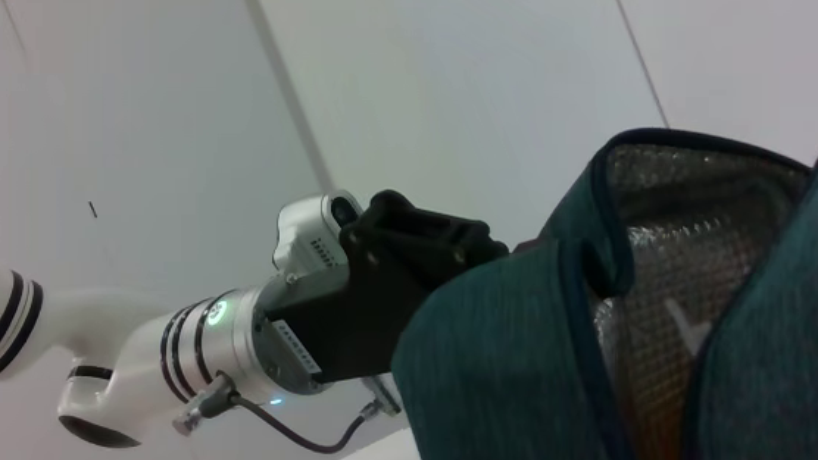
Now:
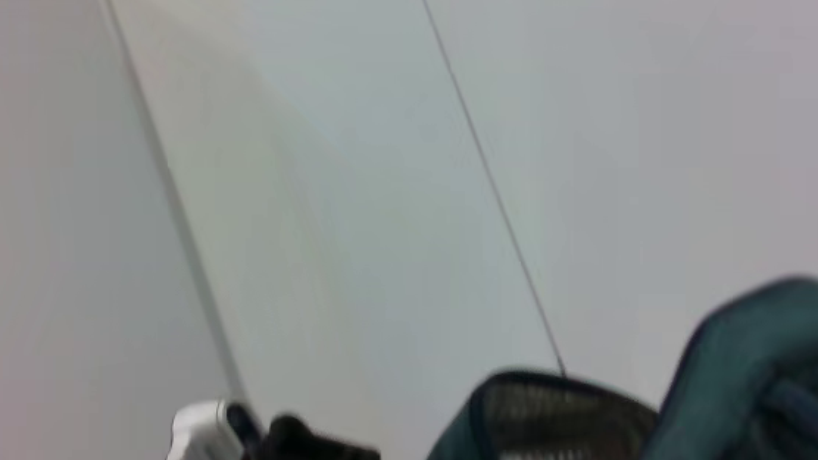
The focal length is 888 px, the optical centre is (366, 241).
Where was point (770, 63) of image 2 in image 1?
out of view
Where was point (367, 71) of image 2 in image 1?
out of view
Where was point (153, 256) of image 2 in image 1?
[247, 77]
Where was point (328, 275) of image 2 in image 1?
[425, 83]
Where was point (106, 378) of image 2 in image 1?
[212, 200]
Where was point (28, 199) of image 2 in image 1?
[119, 23]
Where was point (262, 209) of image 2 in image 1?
[353, 17]
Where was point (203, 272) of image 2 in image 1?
[298, 91]
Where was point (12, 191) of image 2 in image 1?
[103, 16]
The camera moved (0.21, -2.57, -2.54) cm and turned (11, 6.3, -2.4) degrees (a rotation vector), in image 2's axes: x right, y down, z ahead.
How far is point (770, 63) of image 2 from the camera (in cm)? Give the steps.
Same point in image 1: out of view, so can't triangulate
Depth by eye ~ 58.0 cm
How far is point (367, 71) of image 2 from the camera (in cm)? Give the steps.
Same point in image 1: out of view, so can't triangulate
Depth by eye ~ 96.7 cm
